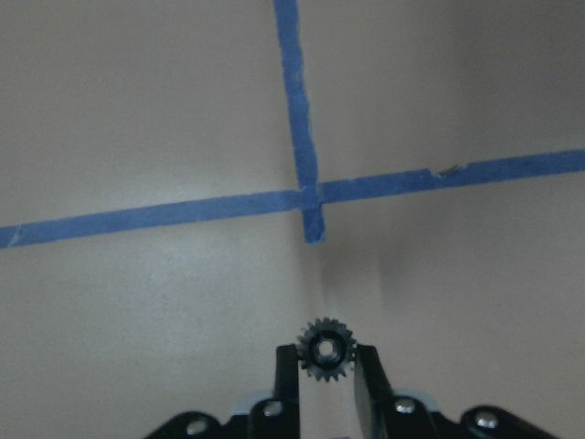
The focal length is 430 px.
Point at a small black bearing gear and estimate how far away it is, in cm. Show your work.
Location: (325, 347)
Edge pixels: (324, 378), (328, 318)
Size in pixels = √((328 - 324)² + (378 - 318)²) = 60 px
Physical size ≈ 2.1 cm
Depth = focal length × physical size / size in pixels = 430 × 2.1 / 60 = 15.1 cm
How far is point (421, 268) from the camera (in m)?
0.198
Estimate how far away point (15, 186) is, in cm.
19.6
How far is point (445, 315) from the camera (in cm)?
20.2
